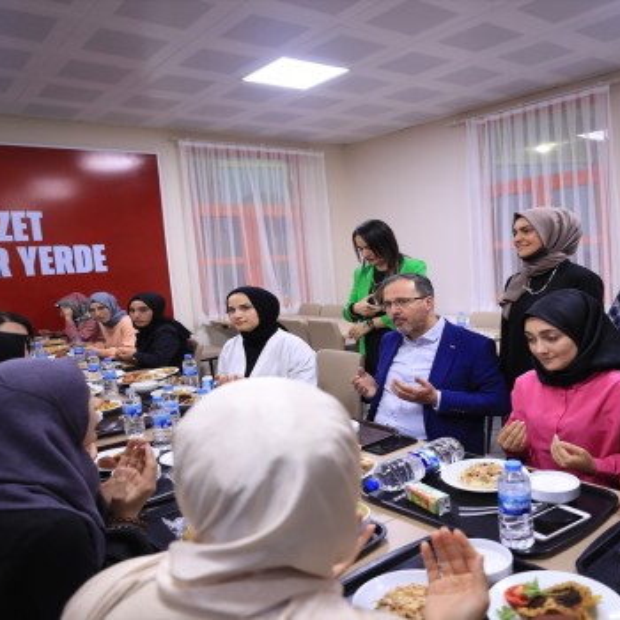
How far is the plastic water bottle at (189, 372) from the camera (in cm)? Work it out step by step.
Endpoints: (188, 353), (191, 386)
Physical size ≈ 20.5 cm
Size in pixels = √((191 - 188)² + (386 - 353)²) = 33 px
Focal length ≈ 560 px
Distance = focal length × physical size / size in pixels = 560 × 20.5 / 33 = 347.9 cm
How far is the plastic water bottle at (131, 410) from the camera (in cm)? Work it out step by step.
Endpoints: (128, 388), (136, 438)
Physical size ≈ 21.4 cm
Size in pixels = √((136 - 128)² + (438 - 388)²) = 51 px
Distance = focal length × physical size / size in pixels = 560 × 21.4 / 51 = 235.0 cm
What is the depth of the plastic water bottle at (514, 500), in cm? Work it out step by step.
Endpoints: (512, 459), (517, 551)
Physical size ≈ 20.9 cm
Size in pixels = √((517 - 512)² + (551 - 459)²) = 92 px
Distance = focal length × physical size / size in pixels = 560 × 20.9 / 92 = 127.2 cm
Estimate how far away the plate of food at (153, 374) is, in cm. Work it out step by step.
Endpoints: (121, 377), (179, 371)
Physical size ≈ 37.5 cm
Size in pixels = √((179 - 121)² + (377 - 371)²) = 58 px
Distance = focal length × physical size / size in pixels = 560 × 37.5 / 58 = 362.1 cm
